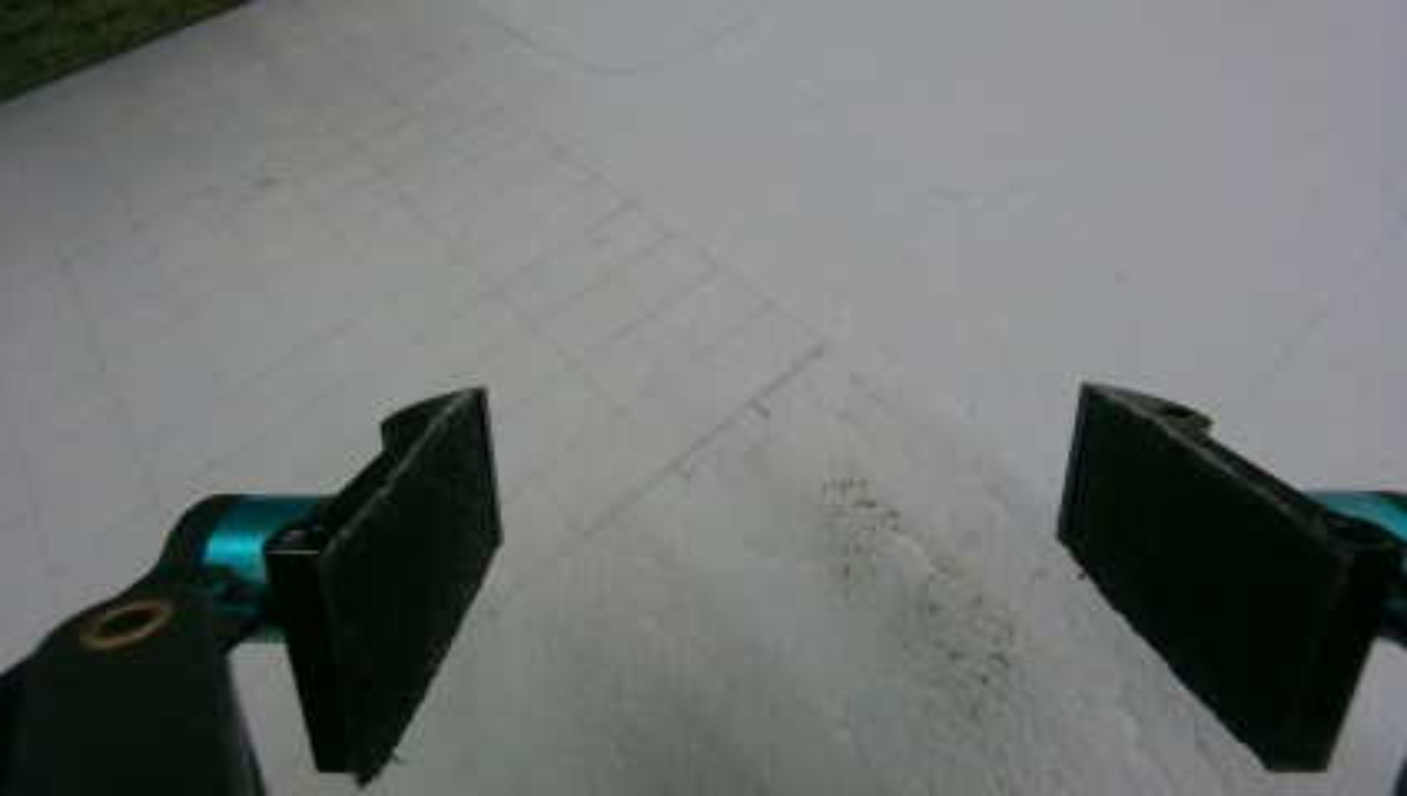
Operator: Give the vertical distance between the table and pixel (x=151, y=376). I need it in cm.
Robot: 0.0 cm
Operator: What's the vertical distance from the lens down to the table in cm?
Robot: 13.5 cm
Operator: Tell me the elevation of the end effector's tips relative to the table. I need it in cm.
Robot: 4.1 cm
